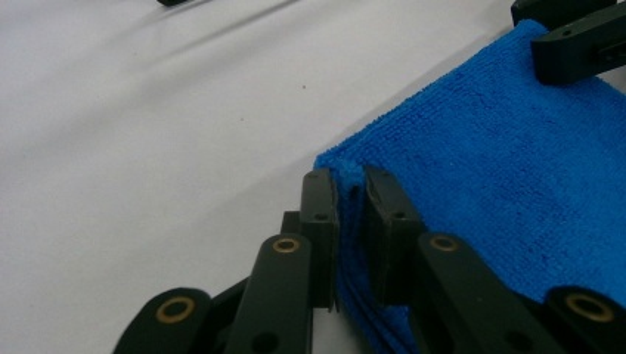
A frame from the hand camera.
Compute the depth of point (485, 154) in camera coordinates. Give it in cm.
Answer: 10.9
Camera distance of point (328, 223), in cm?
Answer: 7.1
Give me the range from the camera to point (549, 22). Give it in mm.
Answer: 149
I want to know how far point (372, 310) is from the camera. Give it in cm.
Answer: 8.3
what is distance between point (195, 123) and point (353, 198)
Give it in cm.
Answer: 6.9
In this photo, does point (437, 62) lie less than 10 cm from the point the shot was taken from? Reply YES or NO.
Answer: NO.
